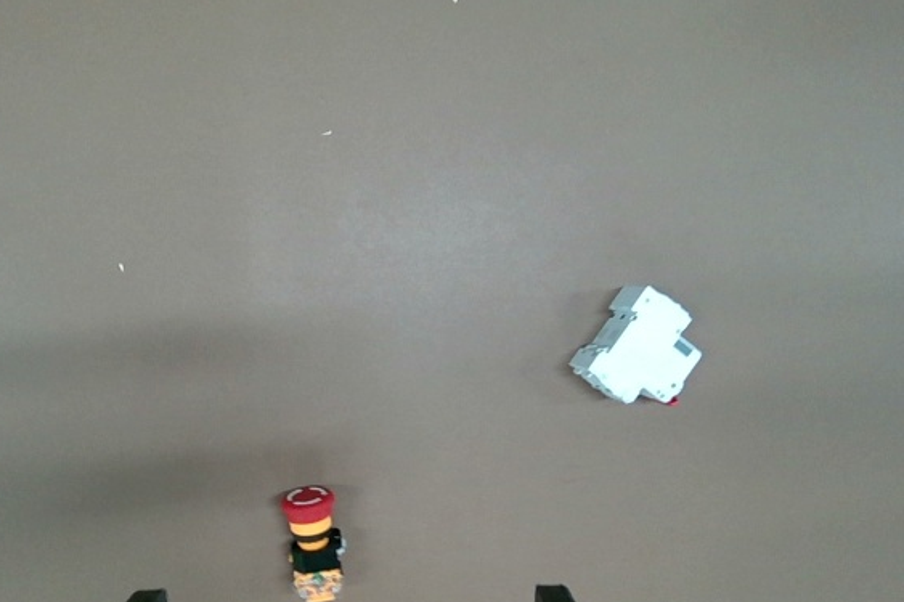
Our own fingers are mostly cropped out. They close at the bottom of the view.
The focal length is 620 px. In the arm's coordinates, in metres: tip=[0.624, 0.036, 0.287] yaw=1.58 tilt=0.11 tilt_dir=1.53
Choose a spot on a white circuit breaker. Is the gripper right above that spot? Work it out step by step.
White circuit breaker: pixel (638, 357)
Going straight down, the gripper lands at: (330, 406)
Gap right in the image ≈ 0.217 m
Gap up in the image ≈ 0.033 m
Image right, in the arm's axes = (cos(yaw), sin(yaw)) = (cos(1.58), sin(1.58)) = (-0.009, 1.000)
Image up, in the arm's axes = (-sin(yaw), cos(yaw)) = (-1.000, -0.009)
Move = gap right × image right + gap up × image up = 0.217 × (-0.009, 1.000) + 0.033 × (-1.000, -0.009) = (-0.035, 0.217) m
Goal = tip + move = (0.624, 0.036) + (-0.035, 0.217) = (0.589, 0.253) m
Distance to move = √((-0.035)² + 0.217²) = 0.220 m
Lined up (within 0.02 m)? 0.220 ≥ 0.02, so no
